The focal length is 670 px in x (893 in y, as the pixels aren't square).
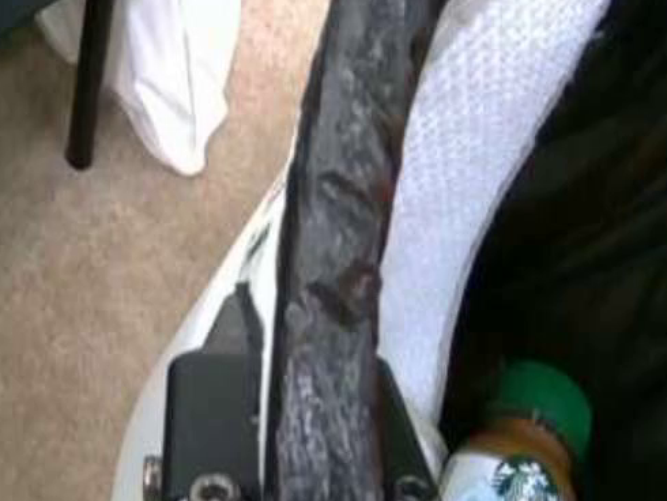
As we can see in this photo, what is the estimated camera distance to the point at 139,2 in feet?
1.86

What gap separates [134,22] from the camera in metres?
0.57

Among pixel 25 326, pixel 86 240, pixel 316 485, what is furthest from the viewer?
pixel 86 240

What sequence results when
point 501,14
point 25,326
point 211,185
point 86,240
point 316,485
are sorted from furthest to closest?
point 211,185 > point 86,240 > point 25,326 > point 501,14 > point 316,485

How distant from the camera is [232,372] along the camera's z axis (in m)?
0.11

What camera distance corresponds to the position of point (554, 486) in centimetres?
24.8

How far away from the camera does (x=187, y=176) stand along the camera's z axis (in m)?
0.66

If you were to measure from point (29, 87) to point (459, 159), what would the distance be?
0.58 meters

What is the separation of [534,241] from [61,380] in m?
0.38

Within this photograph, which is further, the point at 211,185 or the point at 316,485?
the point at 211,185

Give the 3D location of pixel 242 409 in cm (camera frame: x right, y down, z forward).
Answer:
(-1.5, 1.9, 10.7)

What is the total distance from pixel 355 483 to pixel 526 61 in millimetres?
96

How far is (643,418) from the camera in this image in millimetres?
273

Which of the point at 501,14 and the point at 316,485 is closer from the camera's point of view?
the point at 316,485

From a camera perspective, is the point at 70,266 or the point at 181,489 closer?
the point at 181,489

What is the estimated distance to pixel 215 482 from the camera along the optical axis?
0.09 m

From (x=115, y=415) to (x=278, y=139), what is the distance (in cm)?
33.2

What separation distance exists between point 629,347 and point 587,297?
2.1cm

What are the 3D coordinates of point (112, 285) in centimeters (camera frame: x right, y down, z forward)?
(-19.5, 2.2, 56.2)

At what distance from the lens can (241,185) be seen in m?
0.69

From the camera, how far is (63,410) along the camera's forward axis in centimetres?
48.5

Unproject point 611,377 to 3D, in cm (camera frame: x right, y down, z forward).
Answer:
(10.4, 3.8, 27.6)

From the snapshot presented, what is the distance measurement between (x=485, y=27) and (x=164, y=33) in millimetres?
467
